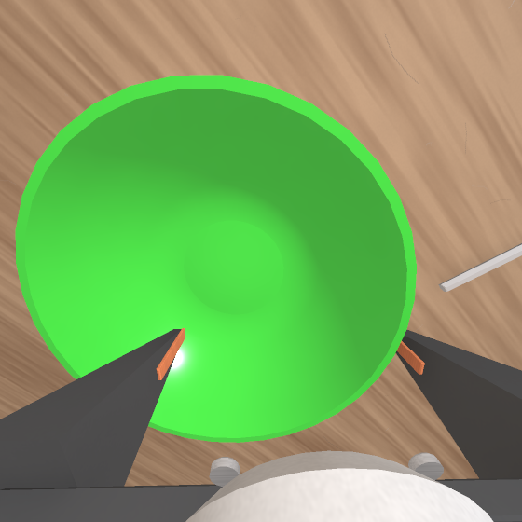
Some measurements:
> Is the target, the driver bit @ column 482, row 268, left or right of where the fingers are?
Right for the driver bit @ column 482, row 268.
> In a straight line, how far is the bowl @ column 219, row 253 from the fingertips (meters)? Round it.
Approximately 0.05 meters.
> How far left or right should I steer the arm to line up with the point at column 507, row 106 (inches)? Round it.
About 4 inches to the right, I think.
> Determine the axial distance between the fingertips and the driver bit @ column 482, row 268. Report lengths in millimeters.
14 millimeters more.
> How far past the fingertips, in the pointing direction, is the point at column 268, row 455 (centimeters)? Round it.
About 3 centimeters, forward only.
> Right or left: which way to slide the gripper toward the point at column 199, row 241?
Left.
